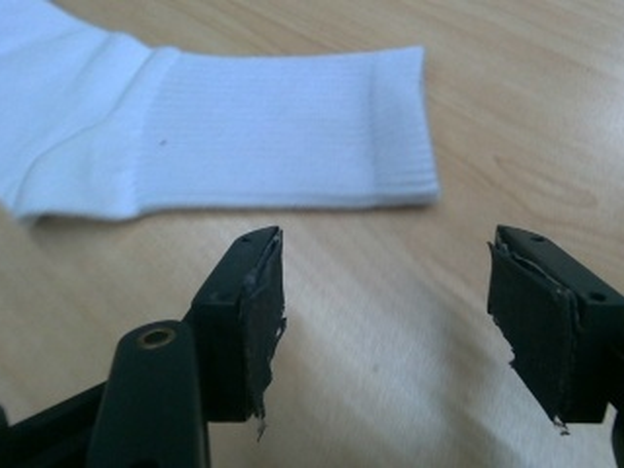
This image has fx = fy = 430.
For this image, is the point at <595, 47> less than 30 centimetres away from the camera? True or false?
True
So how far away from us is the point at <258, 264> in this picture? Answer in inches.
3.2 inches
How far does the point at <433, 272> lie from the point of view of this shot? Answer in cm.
13.0 centimetres
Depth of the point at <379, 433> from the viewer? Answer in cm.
11.1 centimetres
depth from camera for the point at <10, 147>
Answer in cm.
16.7 centimetres
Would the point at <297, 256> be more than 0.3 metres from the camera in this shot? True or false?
False
